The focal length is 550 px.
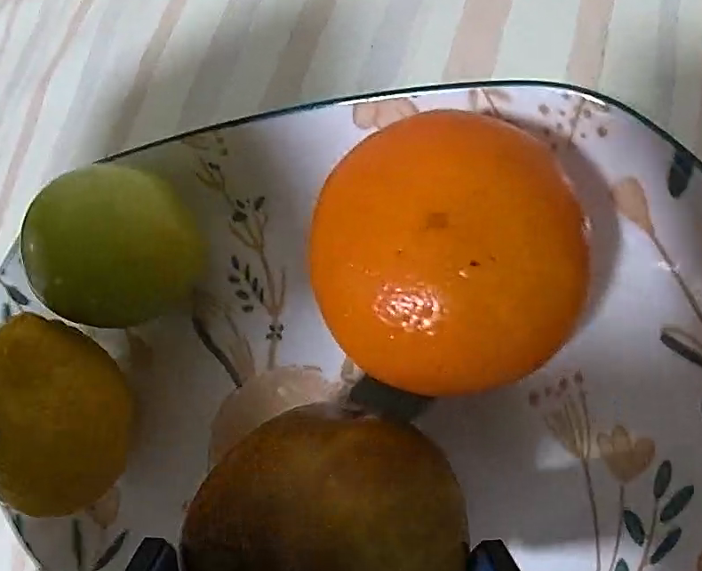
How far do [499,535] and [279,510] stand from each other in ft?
0.234

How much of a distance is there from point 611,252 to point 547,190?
0.138 ft

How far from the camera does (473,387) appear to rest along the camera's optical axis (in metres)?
0.108

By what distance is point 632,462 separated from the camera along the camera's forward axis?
119 mm

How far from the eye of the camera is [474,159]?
3.98 inches

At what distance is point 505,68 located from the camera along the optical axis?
0.527ft

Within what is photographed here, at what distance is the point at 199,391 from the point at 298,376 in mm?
36

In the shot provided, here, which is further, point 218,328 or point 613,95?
point 218,328

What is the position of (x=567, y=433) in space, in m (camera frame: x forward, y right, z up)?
(0.128, 0.055, -0.035)

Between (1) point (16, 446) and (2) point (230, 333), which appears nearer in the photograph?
(1) point (16, 446)

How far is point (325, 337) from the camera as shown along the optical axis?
0.516 ft

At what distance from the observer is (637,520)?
0.113 meters

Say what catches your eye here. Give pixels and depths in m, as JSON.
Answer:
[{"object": "brownish mottled fruit", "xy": [325, 551], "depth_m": 0.081}, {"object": "orange", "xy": [450, 253], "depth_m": 0.098}]

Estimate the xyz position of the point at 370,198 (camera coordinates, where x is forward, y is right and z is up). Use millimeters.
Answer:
(108, 4, 17)

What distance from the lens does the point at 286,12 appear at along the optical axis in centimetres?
19.7

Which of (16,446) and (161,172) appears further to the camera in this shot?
(161,172)

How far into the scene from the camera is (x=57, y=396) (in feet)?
0.447

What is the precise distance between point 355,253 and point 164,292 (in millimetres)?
71
